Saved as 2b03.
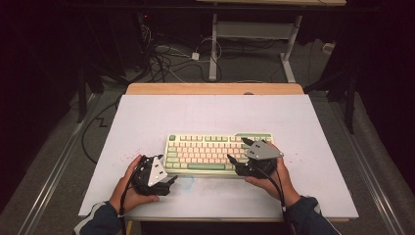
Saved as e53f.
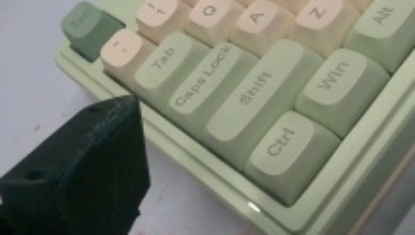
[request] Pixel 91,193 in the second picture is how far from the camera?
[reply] Maybe 0.081 meters.
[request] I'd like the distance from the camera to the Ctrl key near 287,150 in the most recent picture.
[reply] I'd estimate 0.107 meters.
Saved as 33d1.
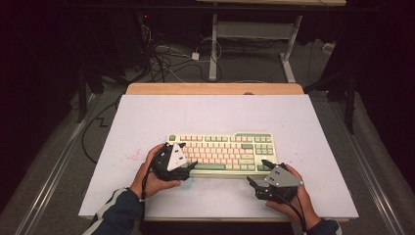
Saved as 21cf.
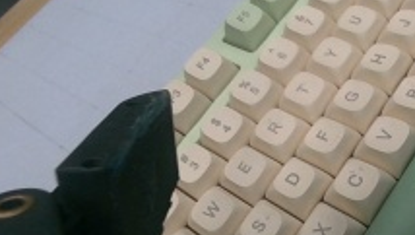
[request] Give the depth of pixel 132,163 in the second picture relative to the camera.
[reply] The depth is 0.097 meters.
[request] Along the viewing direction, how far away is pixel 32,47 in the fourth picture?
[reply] Pixel 32,47 in the fourth picture sits about 0.348 meters away.
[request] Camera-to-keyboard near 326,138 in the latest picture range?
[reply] Somewhere near 0.140 meters.
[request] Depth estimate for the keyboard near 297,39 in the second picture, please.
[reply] I'd estimate 0.128 meters.
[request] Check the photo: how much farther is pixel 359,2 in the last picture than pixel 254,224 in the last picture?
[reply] Close to 0.037 meters.
